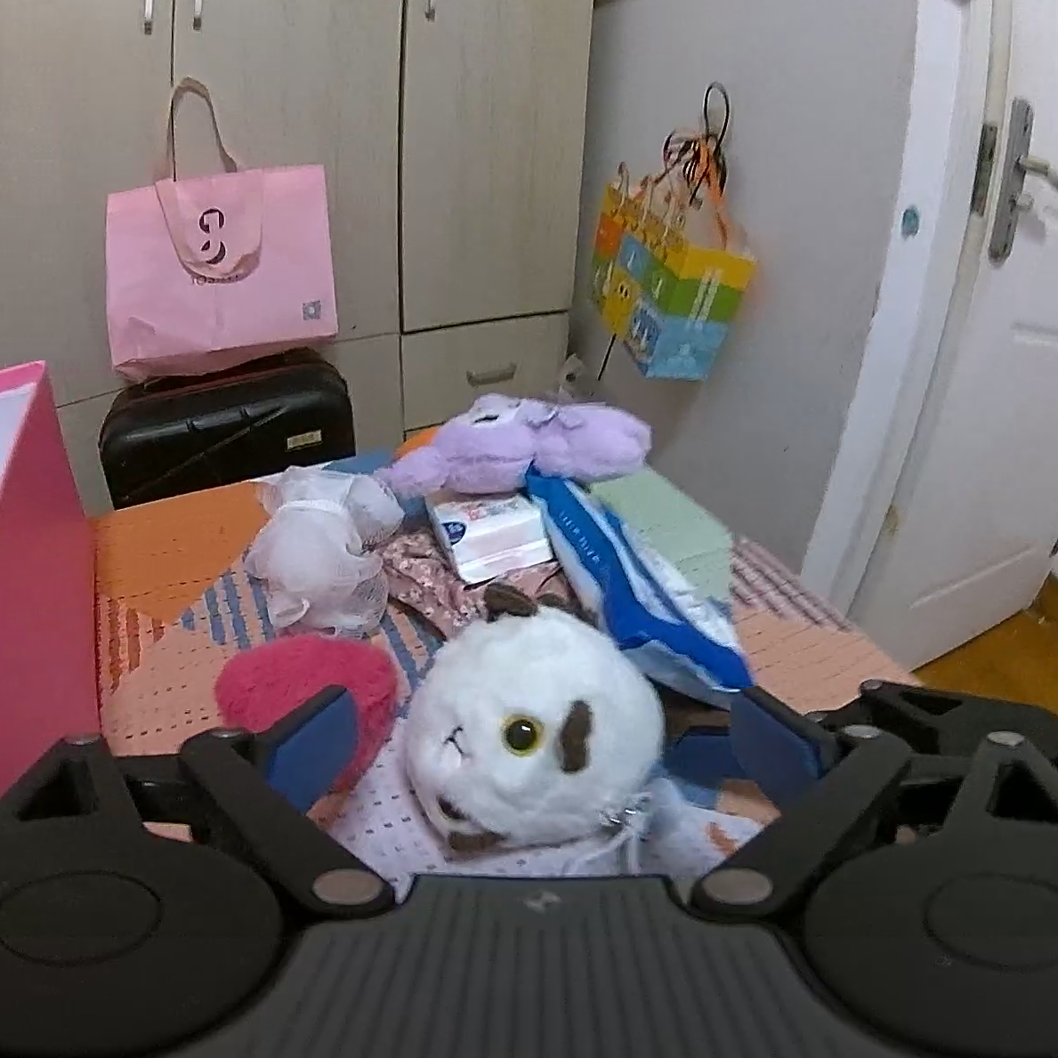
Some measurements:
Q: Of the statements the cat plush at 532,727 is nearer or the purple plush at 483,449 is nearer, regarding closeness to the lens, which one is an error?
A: the purple plush is nearer
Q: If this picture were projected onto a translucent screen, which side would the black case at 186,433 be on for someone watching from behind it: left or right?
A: right
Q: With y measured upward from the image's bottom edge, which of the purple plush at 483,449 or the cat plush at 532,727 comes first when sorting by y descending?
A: the purple plush
